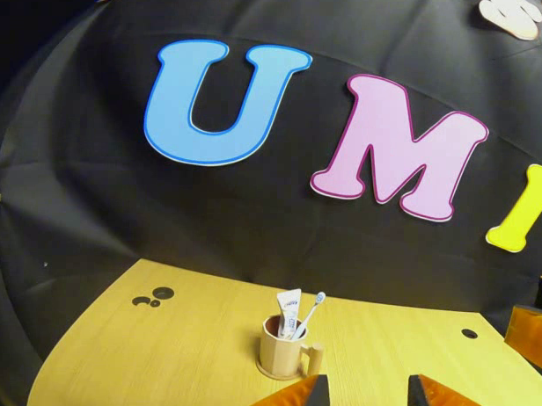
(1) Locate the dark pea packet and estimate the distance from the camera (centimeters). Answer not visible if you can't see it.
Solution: not visible
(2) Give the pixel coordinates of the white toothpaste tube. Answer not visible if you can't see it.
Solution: (289,308)
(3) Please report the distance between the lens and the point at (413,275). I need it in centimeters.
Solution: 64.6
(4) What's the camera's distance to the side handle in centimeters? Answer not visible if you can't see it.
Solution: 39.2
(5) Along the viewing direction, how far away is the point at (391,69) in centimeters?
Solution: 50.4
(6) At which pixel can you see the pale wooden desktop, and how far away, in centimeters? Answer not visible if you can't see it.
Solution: (164,362), 41.0 centimeters
